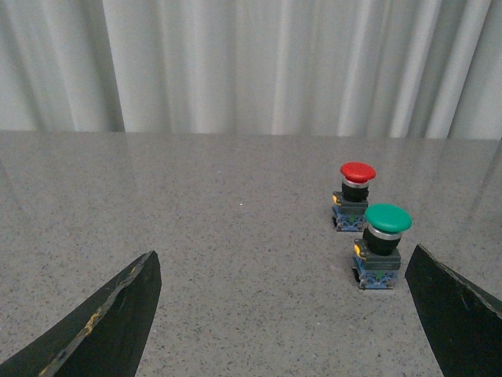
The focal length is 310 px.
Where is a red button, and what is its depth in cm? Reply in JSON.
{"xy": [356, 172], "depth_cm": 33.6}
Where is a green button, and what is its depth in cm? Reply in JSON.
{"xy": [387, 217], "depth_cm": 26.1}
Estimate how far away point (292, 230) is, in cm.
36.8
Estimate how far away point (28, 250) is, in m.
0.334
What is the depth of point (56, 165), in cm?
52.8
